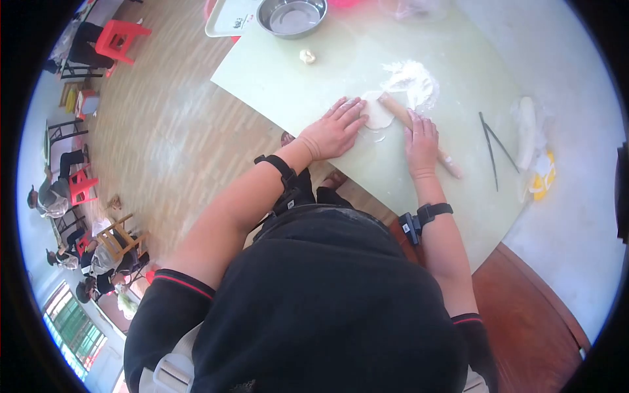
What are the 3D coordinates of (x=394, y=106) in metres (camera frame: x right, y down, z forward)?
(0.143, -0.177, 0.372)

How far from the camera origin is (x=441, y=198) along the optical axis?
0.350 meters

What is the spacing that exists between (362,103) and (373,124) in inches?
2.06

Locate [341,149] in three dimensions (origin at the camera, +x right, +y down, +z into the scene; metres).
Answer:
(0.032, -0.086, 0.391)

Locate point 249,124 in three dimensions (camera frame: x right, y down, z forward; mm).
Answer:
(-424, -385, 1032)

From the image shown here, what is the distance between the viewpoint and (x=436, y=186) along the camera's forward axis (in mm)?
359

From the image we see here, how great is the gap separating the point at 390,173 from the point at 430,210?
13.3 cm

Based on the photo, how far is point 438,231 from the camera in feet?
1.016

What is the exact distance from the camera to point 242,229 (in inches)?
10.43

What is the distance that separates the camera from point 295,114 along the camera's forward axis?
1.297ft

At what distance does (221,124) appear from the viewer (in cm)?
101.6

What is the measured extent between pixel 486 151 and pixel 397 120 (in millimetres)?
303

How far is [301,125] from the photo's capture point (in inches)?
15.76

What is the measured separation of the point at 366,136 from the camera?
1.357 feet

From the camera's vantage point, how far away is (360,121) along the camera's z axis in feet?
1.239
